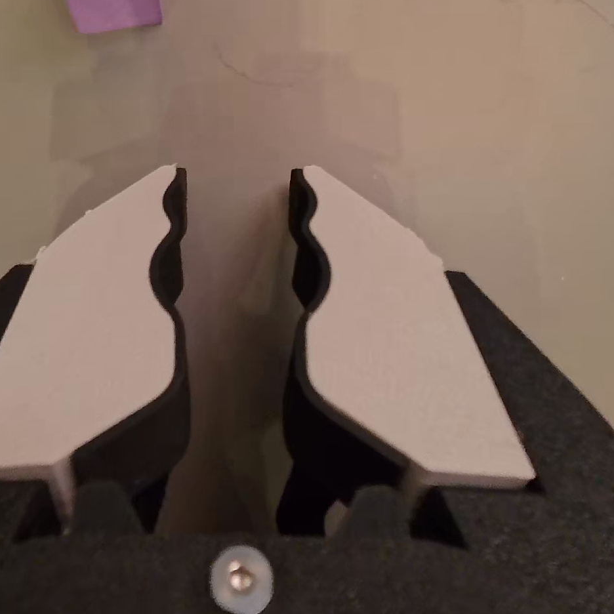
From the camera, how far is the surface at (10, 431)? 6.5 cm.
What's the depth to the surface at (351, 472)? 7.5 cm.
distance camera the surface at (412, 187) 15.2 cm.
